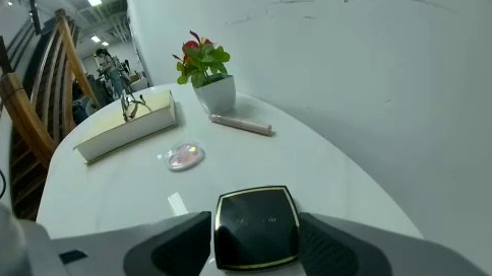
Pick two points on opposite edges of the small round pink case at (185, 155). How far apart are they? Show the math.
Actual span ~ 5.6 cm
Opposite edges: (166, 165), (200, 148)
Apparent span = sqrt((200 - 166)**2 + (165 - 148)**2) = 38 px
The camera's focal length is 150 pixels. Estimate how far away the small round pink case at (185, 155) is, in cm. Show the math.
Distance = focal length * actual span / apparent span = 150 * 5.6 / 38 = 22.1 cm
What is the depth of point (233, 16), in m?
0.270
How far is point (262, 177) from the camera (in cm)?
16.9
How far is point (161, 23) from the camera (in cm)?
69.1
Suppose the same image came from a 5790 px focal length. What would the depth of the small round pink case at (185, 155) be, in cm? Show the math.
Distance = focal length * actual span / apparent span = 5790 * 5.6 / 38 = 853.3 cm
